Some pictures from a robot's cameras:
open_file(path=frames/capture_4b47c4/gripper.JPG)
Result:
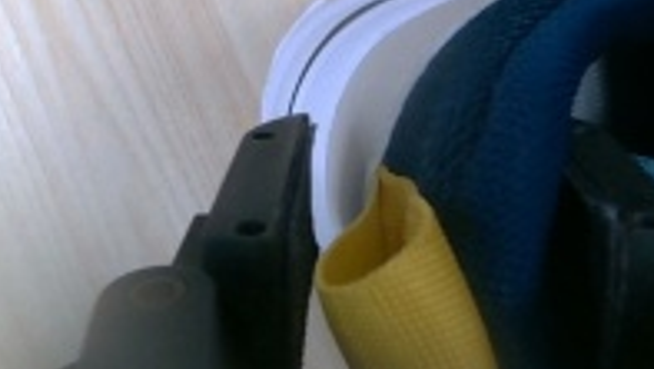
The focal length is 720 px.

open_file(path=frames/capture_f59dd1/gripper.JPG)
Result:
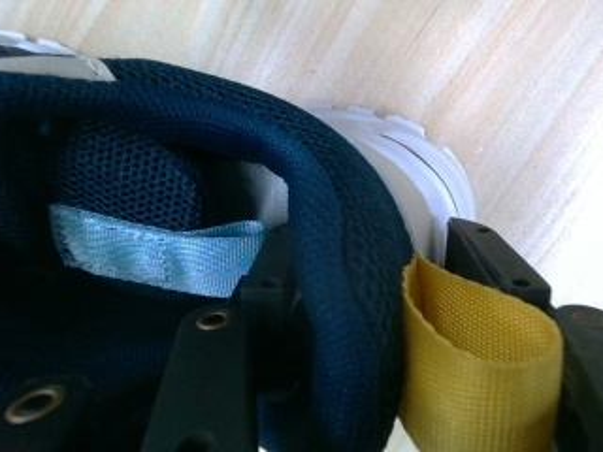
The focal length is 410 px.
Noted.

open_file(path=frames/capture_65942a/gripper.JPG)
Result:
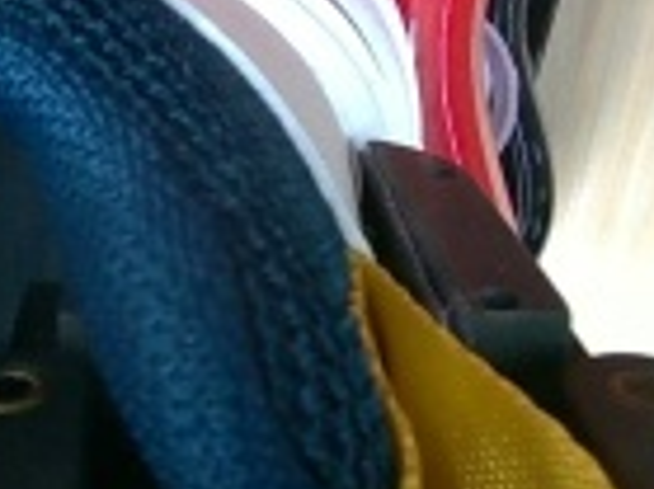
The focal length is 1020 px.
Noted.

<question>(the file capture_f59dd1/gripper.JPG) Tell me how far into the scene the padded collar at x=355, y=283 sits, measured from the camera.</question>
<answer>Approximately 6.8 cm.</answer>
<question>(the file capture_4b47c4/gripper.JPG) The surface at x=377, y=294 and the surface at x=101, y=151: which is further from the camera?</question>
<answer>The surface at x=101, y=151, by depth.</answer>
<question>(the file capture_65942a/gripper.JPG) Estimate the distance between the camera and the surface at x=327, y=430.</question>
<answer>About 7.0 cm.</answer>
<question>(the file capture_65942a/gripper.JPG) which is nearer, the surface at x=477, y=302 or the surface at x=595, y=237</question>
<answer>Should be the surface at x=477, y=302.</answer>
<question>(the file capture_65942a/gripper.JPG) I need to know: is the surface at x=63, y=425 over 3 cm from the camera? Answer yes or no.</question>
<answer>yes</answer>
